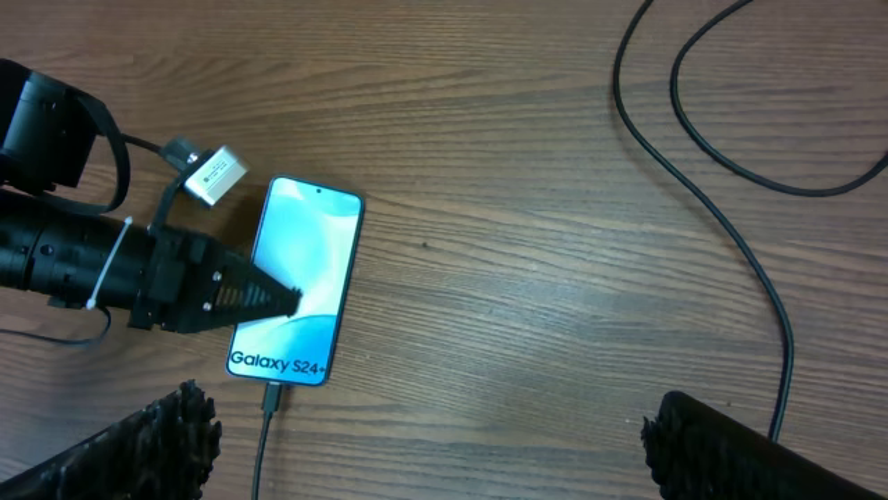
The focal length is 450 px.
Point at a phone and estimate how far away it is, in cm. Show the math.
Location: (312, 214)
Edges: (275, 381), (317, 184)
Apparent size = sqrt((317 - 275)^2 + (381 - 184)^2) = 201 px
Actual size: about 16.1 cm
Depth = focal length * actual size / apparent size = 450 * 16.1 / 201 = 36.0 cm
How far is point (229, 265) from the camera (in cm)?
30.4
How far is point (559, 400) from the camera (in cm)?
32.3
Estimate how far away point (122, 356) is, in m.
0.40
